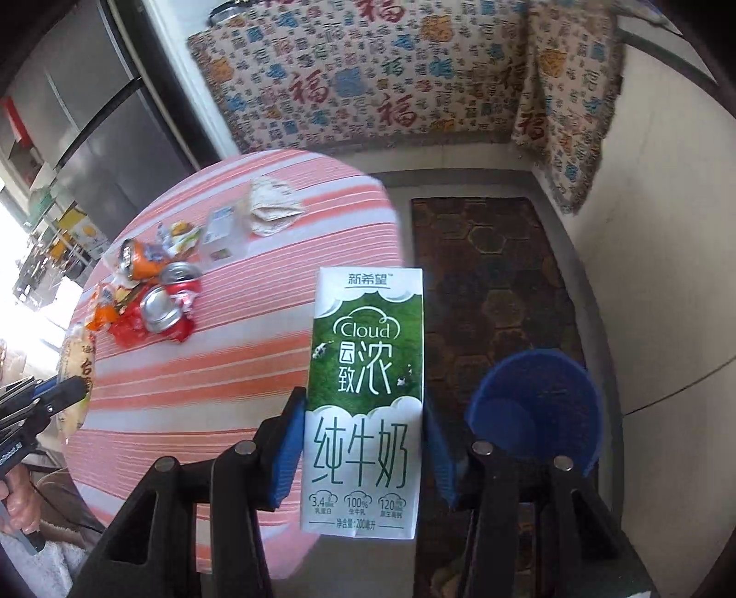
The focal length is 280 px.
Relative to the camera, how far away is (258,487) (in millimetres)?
66

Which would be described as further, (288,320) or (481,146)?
(481,146)

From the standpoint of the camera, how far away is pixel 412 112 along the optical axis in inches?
26.48

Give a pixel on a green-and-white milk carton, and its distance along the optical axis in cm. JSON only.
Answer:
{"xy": [363, 405], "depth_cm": 10.6}

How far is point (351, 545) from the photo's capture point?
48.7 cm

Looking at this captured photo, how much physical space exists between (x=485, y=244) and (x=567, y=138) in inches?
16.85

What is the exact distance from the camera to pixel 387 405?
0.345ft

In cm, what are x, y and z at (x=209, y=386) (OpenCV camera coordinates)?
(-14.6, 6.6, 23.9)

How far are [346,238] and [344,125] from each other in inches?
26.23

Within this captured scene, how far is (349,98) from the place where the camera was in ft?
2.097

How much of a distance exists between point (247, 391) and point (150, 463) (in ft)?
0.492

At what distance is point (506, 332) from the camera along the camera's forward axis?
0.661m

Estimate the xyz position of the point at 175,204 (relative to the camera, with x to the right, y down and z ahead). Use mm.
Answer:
(-364, -220, 432)

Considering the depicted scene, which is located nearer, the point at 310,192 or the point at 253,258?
the point at 253,258

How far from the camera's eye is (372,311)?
0.118 m

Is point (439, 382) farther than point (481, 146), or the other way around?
point (481, 146)

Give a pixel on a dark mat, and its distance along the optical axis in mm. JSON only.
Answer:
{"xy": [492, 276], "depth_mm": 747}

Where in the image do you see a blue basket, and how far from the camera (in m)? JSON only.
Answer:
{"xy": [536, 409], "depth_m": 0.506}

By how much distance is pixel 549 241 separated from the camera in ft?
2.534

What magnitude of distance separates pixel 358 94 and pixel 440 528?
1.126m
